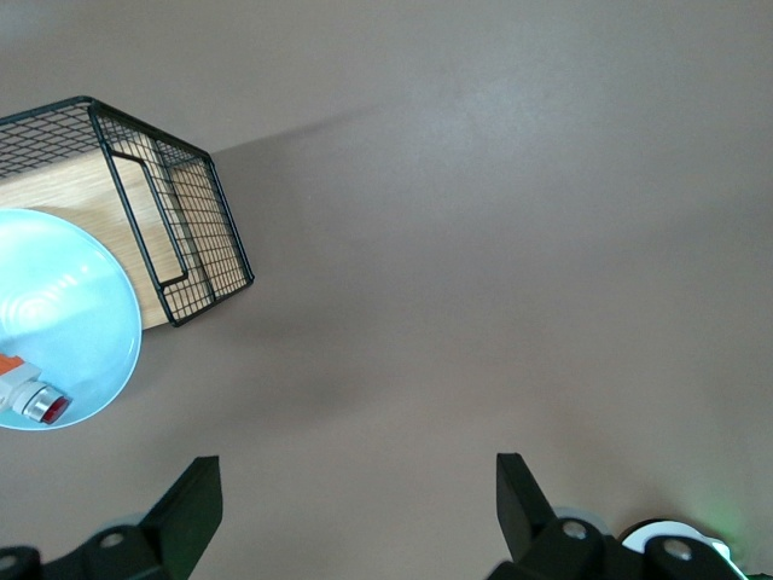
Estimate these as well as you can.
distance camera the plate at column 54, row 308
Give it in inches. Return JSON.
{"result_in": 15.5}
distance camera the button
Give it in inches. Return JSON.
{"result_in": 15.1}
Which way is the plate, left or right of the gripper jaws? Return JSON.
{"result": "left"}
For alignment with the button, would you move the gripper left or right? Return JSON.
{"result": "left"}
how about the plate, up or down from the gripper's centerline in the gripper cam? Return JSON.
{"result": "up"}
